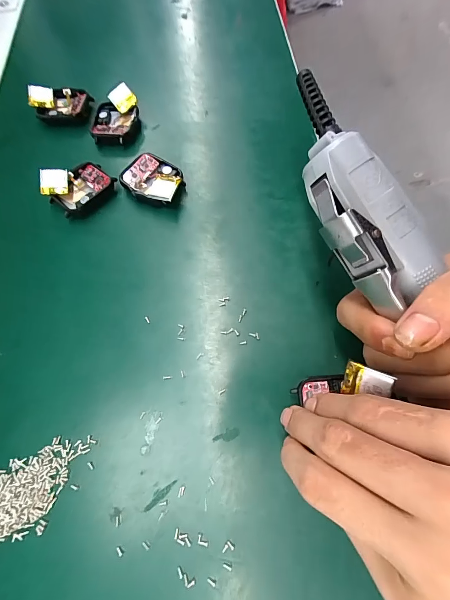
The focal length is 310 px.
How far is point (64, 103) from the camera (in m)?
0.273
